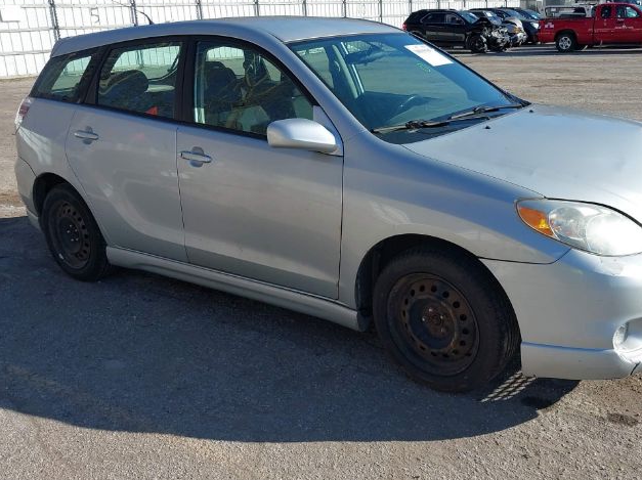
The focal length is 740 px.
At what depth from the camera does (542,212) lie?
3.12 m

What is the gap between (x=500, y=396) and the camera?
3.58 meters

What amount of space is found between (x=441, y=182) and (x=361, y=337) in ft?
4.31

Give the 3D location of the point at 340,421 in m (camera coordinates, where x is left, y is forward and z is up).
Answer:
(-0.09, 3.49, -0.85)

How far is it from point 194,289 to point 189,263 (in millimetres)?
638

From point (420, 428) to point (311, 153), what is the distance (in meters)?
1.47

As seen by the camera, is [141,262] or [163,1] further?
[163,1]

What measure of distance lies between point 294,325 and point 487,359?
1.46 meters

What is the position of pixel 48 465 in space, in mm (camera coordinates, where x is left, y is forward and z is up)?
(1181, 3327, -977)

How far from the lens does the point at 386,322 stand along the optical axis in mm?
3725

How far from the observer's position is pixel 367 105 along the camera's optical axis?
3.96 meters

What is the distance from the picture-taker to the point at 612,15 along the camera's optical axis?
25.8 metres

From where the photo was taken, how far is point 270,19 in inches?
184

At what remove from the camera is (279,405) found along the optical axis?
366 centimetres

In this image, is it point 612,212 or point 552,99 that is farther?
point 552,99

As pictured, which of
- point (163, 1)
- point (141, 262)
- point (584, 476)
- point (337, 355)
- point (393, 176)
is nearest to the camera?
point (584, 476)

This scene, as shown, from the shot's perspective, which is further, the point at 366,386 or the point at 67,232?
the point at 67,232

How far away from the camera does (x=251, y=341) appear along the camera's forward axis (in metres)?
4.35

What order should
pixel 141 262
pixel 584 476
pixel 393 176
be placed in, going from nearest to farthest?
pixel 584 476
pixel 393 176
pixel 141 262

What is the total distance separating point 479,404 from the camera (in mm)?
3526

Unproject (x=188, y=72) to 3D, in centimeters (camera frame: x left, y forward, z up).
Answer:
(80, 452, 102)

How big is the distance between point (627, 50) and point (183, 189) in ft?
86.1

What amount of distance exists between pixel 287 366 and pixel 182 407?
609 mm
